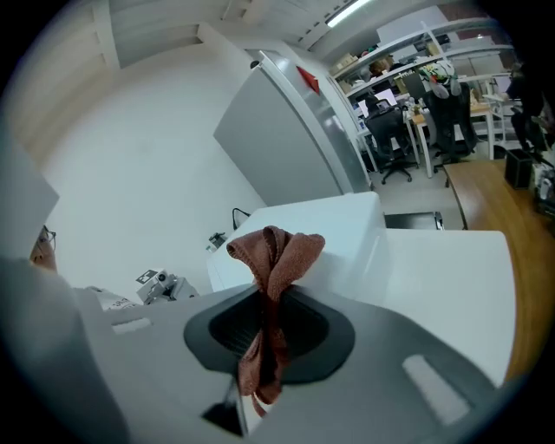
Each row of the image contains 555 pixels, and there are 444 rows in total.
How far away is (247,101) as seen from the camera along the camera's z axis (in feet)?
1.509

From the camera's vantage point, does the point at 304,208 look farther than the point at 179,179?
No

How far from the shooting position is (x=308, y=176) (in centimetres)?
58.8

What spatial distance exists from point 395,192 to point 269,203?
5.917ft

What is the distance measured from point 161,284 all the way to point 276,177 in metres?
0.655

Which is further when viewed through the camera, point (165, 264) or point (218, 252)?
point (165, 264)

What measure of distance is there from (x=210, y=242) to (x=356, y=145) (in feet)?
8.732

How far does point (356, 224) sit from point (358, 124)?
2.797 meters

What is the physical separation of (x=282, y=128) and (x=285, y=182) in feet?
0.890

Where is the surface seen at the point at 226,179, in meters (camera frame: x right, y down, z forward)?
(-0.347, -0.275, 0.872)

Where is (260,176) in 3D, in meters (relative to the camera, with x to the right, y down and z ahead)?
(-0.091, -0.250, 0.747)

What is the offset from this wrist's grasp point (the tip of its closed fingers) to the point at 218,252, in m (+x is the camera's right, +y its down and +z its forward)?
(-0.213, 0.076, 0.361)

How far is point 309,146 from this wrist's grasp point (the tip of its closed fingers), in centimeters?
53.6

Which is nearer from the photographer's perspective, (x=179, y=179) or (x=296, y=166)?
(x=296, y=166)

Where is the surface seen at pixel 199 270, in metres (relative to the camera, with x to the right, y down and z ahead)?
(-0.511, 0.344, 0.776)

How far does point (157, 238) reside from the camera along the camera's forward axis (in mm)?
639

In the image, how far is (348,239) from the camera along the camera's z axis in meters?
0.162

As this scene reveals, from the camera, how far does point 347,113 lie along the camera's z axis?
1869 millimetres

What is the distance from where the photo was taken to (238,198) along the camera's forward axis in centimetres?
92.0

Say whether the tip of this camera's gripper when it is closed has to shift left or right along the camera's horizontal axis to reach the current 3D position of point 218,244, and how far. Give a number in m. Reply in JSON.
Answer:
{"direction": "left", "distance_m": 0.360}

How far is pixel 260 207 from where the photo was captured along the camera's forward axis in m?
1.013

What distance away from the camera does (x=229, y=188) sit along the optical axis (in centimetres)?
88.3

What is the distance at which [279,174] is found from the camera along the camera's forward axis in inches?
26.37

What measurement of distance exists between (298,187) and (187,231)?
72.5 centimetres

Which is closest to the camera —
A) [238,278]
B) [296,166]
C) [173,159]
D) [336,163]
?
[238,278]

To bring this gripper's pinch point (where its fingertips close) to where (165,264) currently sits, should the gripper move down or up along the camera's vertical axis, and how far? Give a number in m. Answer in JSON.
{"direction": "down", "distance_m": 0.232}

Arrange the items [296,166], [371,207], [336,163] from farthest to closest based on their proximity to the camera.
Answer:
[296,166]
[336,163]
[371,207]
